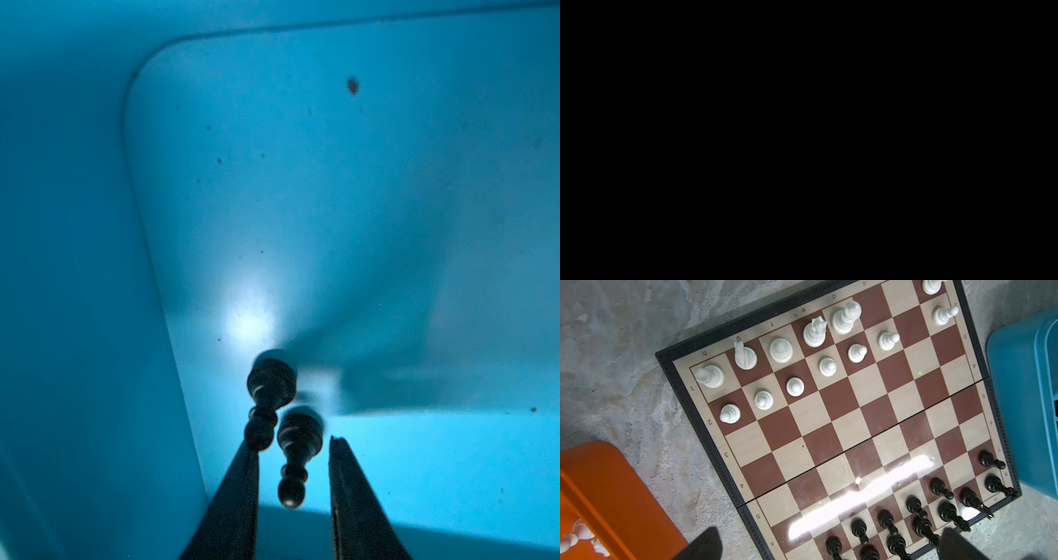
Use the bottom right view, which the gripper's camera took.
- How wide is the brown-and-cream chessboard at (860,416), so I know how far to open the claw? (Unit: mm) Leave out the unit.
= 287
